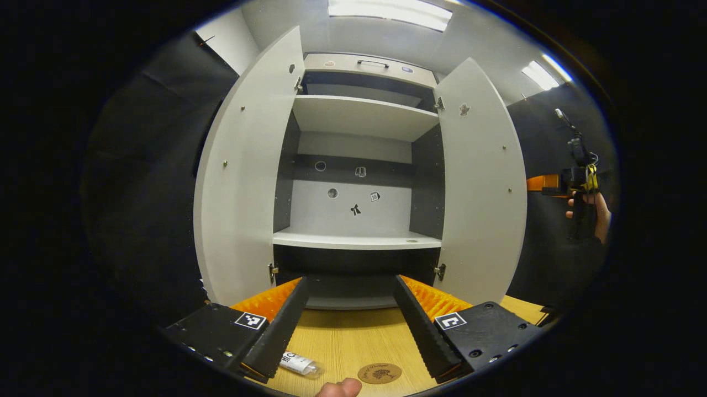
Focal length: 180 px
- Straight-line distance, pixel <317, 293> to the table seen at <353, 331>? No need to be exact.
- About 18 centimetres.
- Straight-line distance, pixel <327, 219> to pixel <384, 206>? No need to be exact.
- About 23 centimetres.
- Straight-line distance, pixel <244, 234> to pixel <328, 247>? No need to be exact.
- About 21 centimetres.
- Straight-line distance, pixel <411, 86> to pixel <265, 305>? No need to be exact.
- About 74 centimetres.
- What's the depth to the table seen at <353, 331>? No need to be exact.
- 40 centimetres or so.
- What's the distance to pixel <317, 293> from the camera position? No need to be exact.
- It's 46 centimetres away.
